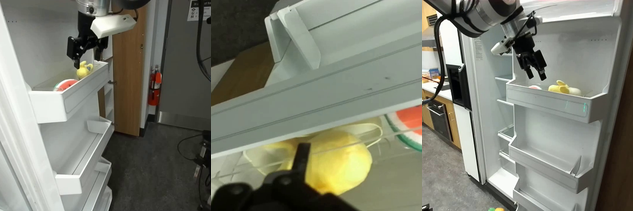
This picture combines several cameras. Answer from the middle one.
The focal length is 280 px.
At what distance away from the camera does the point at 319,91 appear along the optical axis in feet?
0.81

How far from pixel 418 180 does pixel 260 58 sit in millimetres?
1204

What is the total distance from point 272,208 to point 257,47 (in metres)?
1.53

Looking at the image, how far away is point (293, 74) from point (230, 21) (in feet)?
3.84

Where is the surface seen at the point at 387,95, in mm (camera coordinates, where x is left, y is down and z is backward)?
(-50, -7, -197)

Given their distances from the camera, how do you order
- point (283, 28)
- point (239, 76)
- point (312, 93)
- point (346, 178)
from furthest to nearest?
point (239, 76), point (283, 28), point (312, 93), point (346, 178)

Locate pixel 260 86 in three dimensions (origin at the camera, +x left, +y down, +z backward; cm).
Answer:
(22.8, -7.6, -115.9)

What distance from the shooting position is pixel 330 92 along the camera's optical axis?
237mm

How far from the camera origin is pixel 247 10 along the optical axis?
152.6 centimetres

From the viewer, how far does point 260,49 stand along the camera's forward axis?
5.027ft

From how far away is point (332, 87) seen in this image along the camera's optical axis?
24.1 centimetres

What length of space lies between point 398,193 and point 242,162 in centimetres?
18.5

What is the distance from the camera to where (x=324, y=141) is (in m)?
0.23

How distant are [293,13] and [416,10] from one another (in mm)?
239

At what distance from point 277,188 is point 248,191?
11 mm

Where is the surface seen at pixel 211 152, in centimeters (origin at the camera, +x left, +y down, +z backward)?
(9.3, 4.2, -25.2)

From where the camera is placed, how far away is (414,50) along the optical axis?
223 mm

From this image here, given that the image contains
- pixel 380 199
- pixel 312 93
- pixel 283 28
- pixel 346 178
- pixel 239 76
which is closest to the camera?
pixel 346 178

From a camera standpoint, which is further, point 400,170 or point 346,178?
point 400,170

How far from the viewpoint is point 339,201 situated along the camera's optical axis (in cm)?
9.3

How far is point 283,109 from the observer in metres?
0.25

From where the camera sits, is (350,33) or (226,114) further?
(350,33)

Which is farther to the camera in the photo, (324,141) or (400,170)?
(400,170)
